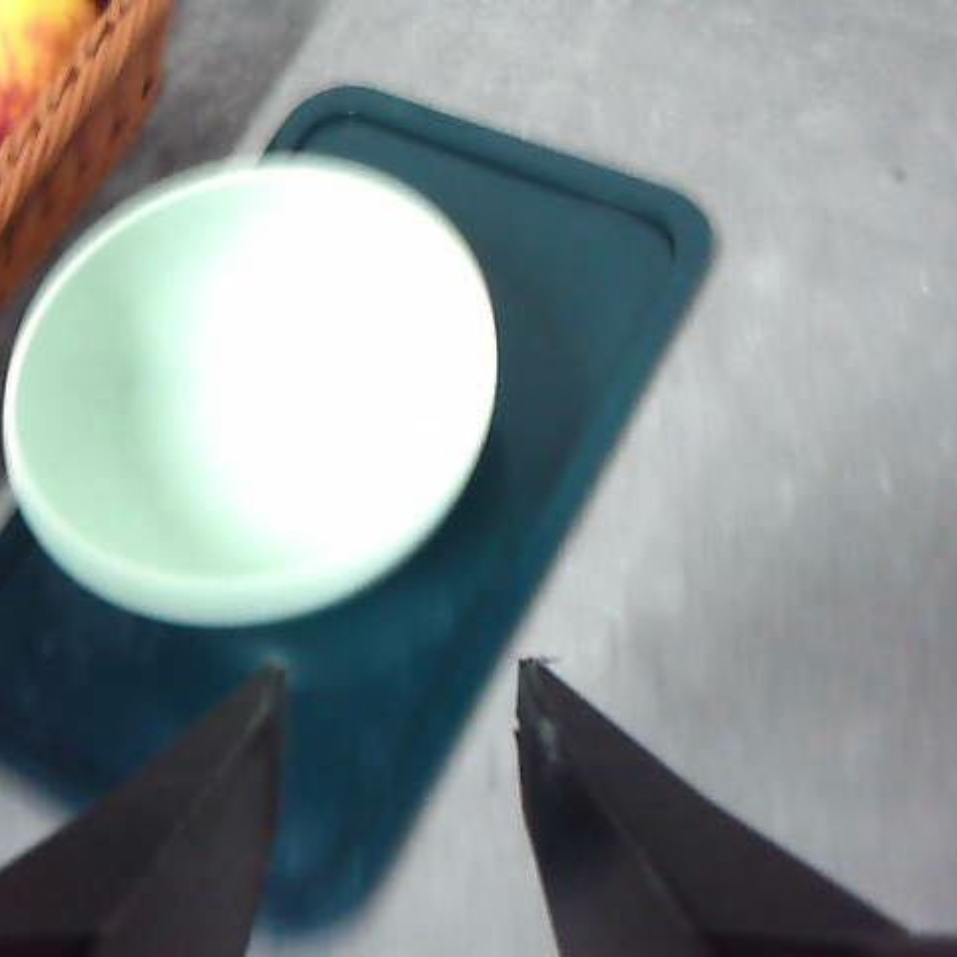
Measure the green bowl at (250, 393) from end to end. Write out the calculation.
Actual span ≈ 13.1 cm
Opposite edges: (6, 392), (493, 392)
Apparent span = 493 - 6 = 487 px
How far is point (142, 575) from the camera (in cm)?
22.8
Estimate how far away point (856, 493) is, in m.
0.27
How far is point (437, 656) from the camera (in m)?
0.27
